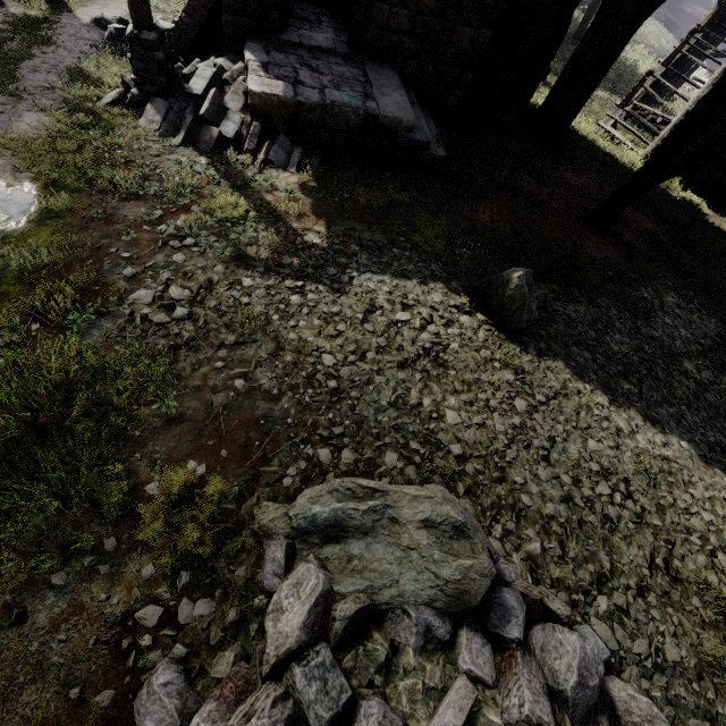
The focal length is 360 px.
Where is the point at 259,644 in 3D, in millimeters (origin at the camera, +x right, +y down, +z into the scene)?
(-829, 2251, 2898)

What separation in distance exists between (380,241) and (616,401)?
493 centimetres

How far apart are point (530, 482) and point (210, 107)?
8.59m

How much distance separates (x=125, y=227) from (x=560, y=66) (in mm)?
23562

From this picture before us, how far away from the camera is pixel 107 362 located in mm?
4172

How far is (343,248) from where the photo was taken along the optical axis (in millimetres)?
6371

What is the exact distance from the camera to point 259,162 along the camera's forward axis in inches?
280

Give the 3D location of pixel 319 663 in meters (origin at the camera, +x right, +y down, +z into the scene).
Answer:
(-0.33, 2.25, 2.72)

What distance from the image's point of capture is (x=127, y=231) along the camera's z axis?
17.4 ft

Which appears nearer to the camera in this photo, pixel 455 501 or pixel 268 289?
pixel 455 501

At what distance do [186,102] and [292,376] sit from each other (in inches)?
257

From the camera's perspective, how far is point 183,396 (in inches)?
163

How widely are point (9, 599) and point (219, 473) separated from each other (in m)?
1.74

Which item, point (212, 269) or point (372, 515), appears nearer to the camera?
point (372, 515)

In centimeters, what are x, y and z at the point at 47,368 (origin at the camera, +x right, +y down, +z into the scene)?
(-321, 5, 369)

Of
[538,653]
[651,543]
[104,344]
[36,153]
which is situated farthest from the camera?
[36,153]

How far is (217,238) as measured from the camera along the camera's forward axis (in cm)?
569

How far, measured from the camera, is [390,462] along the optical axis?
4293 millimetres

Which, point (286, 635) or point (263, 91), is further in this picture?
point (263, 91)

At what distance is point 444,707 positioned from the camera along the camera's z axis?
2.72 metres

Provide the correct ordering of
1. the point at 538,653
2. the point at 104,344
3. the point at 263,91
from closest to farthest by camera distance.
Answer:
the point at 538,653
the point at 104,344
the point at 263,91

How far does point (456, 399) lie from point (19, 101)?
897cm

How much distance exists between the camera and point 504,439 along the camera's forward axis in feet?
16.2
